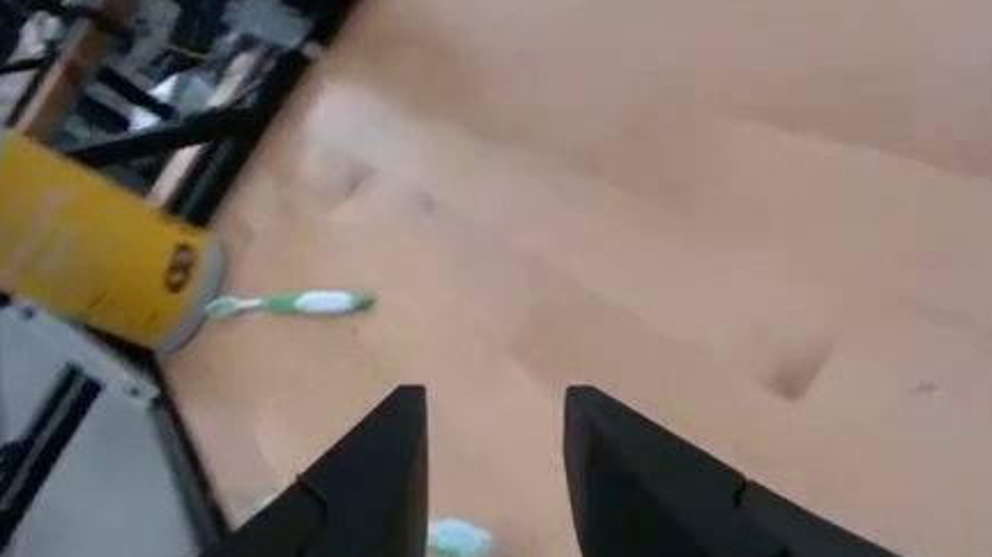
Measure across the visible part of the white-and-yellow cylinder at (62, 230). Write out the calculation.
Real span ≈ 10.7 cm
Edges: (32, 302), (89, 169)
Span in pixels = √((89 - 32)² + (302 - 169)²) = 145 px
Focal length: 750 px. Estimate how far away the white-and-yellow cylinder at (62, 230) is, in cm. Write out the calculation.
Depth = focal length · real span / span in pixels = 750 · 10.7 / 145 = 55.3 cm
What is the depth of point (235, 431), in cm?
50.2
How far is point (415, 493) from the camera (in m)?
0.086
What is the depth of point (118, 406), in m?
0.658
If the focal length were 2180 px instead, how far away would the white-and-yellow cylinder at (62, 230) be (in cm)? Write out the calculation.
Depth = focal length · real span / span in pixels = 2180 · 10.7 / 145 = 160.9 cm
